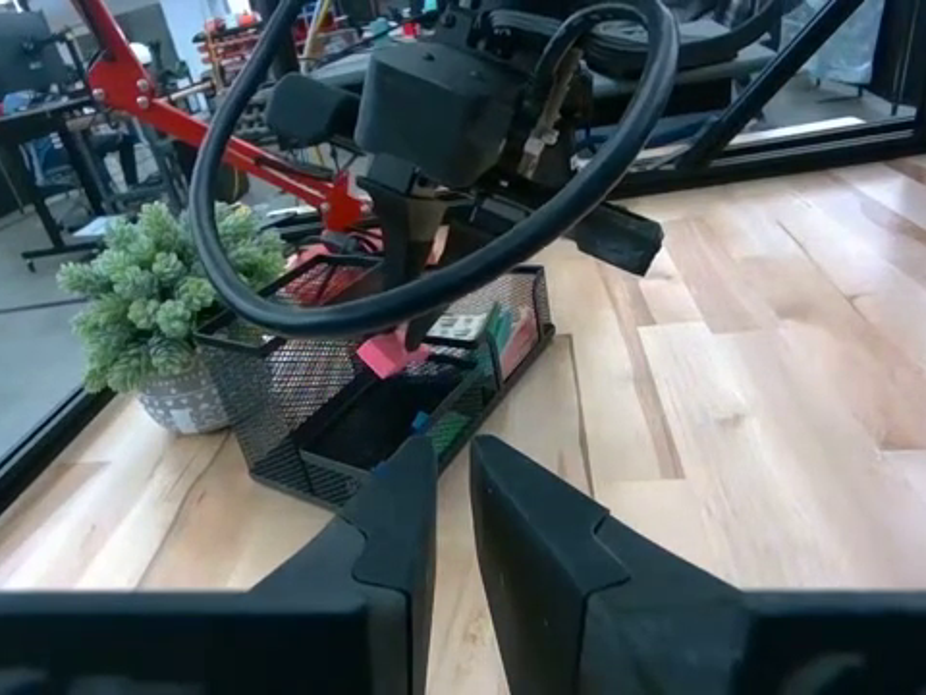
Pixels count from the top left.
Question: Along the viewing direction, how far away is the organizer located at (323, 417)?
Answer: About 359 mm.

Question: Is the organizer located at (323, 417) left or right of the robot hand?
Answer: Left.

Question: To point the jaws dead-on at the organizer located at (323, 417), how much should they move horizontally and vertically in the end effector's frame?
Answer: Left by 52 mm / down by 104 mm.

